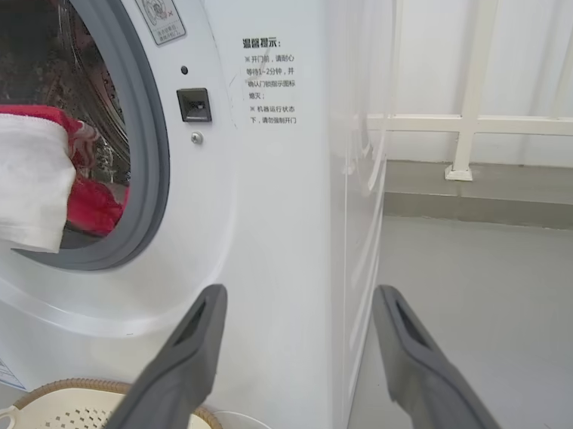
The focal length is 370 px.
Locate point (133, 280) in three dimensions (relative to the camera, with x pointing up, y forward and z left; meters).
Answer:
(-0.067, 0.375, 0.158)

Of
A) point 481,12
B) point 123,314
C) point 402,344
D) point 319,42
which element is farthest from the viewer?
point 481,12

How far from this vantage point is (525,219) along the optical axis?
985mm

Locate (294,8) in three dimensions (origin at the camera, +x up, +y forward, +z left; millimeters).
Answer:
(104, 203, -4)

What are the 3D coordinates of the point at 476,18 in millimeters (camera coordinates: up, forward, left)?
(479, 963, -465)

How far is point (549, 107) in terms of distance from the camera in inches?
41.63

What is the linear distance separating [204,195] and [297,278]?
3.86 inches

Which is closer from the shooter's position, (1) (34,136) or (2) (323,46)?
(2) (323,46)

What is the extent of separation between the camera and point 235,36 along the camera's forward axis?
218mm

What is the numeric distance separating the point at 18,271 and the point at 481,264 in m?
0.89

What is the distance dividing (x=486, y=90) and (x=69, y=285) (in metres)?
1.15

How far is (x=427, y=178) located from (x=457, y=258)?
0.33 metres

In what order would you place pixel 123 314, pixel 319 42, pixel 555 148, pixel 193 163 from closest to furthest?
pixel 319 42, pixel 193 163, pixel 123 314, pixel 555 148

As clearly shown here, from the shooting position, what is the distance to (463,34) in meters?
1.06

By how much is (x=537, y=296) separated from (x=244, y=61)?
2.600 ft

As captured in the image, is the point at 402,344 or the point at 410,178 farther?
the point at 410,178

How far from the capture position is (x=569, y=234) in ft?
3.10

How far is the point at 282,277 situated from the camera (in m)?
0.29

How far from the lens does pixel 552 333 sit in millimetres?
648

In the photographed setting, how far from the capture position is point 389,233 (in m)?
1.02

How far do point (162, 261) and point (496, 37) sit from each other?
43.42 inches

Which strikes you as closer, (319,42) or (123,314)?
(319,42)

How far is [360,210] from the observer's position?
0.39m
